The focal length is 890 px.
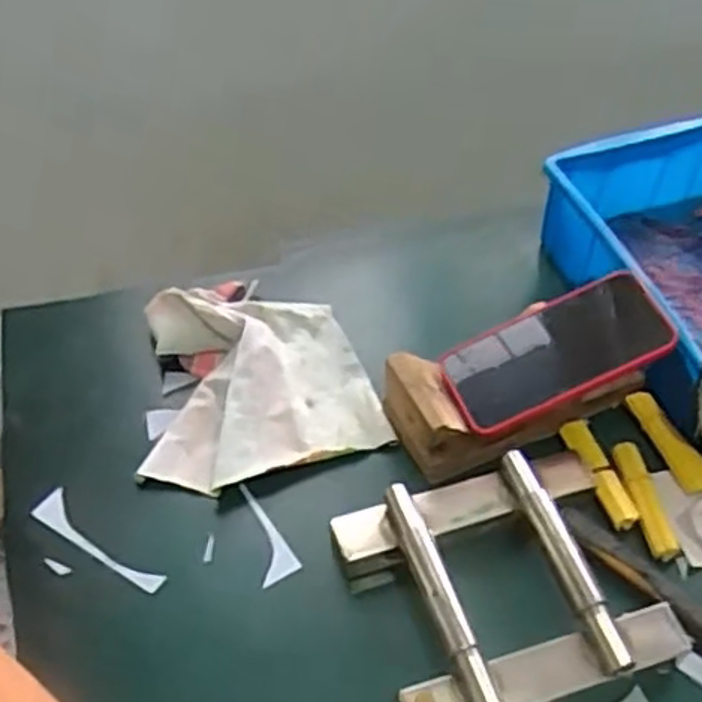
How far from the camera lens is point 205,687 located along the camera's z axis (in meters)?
0.572

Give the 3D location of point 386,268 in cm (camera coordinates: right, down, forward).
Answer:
(3.4, -7.0, 85.1)

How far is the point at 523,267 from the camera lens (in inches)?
33.21

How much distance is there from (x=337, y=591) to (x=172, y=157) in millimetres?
1021

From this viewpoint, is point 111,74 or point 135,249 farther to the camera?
point 135,249

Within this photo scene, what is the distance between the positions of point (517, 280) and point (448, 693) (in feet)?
1.410

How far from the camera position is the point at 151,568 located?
2.041ft

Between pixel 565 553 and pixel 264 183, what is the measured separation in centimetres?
106.3

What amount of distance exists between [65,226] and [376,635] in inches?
43.73

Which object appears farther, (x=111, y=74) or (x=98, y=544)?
(x=111, y=74)

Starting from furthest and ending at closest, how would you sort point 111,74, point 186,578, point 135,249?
point 135,249 > point 111,74 > point 186,578

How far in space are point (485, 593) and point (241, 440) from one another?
216mm

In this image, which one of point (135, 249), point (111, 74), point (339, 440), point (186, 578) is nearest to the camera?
point (186, 578)

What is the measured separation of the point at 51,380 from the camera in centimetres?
73.5

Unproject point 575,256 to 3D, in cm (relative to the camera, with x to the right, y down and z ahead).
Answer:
(19.3, -7.5, 78.2)

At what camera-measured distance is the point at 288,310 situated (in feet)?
2.483

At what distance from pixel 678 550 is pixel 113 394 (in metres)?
0.454

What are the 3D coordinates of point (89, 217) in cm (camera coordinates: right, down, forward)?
(-41.8, -19.9, 151.2)

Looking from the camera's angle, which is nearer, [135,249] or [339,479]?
[339,479]

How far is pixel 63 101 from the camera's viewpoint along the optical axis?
54.74 inches

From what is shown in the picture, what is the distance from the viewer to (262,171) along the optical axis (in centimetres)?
151.5

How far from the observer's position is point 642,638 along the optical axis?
0.553 meters

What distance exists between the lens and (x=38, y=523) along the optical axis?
64.8 cm
